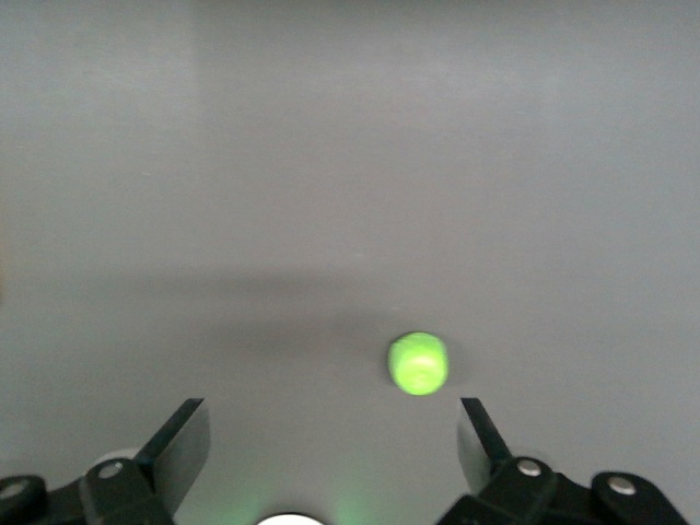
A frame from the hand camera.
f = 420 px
Looking at this photo, would you say point (412, 150) is nearer to the camera than point (644, 456)? Answer yes or no. Yes
How far from the camera would you say the apple @ (417, 363) is? Reply in plain English. Close to 522 millimeters.
camera to point (370, 237) distance pls
Reply in plain English. It's about 547 millimeters away.
Distance between point (617, 333) and the apple @ (417, 363) please
Reply in plain English. Somewhere around 284 millimeters.
Roughly how far is point (412, 150) from point (365, 232) in the actual scene? Reply in plain English. Roughly 117 millimeters.
What depth does the camera see point (321, 357) at? Reply in plain English. Point (321, 357) sits about 593 millimeters away.
Distance of point (383, 140) from the lens? Reply in plain English. 516 millimeters, roughly.
Range to point (365, 232)? Reply in plain English. Depth: 546 millimeters.
